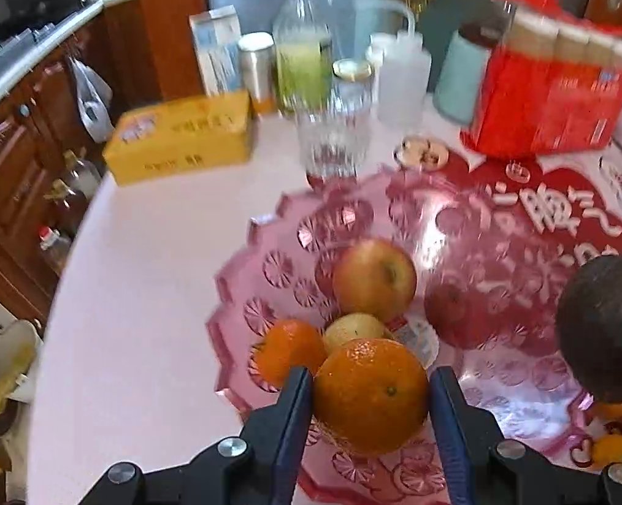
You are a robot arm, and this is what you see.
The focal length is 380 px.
> The surface at [91, 271] — depth? Round it.
roughly 36 cm
> For my depth test, please say which of the surface at [135, 1] and the surface at [116, 379] is the farther object.
the surface at [135, 1]
> i need the depth for the surface at [230, 478]
Round it.
roughly 7 cm
> How far into the scene is the surface at [473, 467], counting from the camera? Round it.
roughly 7 cm
> Give me the direct distance from the surface at [524, 263] to the surface at [116, 379]. Round it.
roughly 36 cm
> depth from camera for the surface at [114, 399]
Round it.
roughly 27 cm
> Is the surface at [524, 263] more than 20 cm from where the picture was taken? Yes or no?
yes
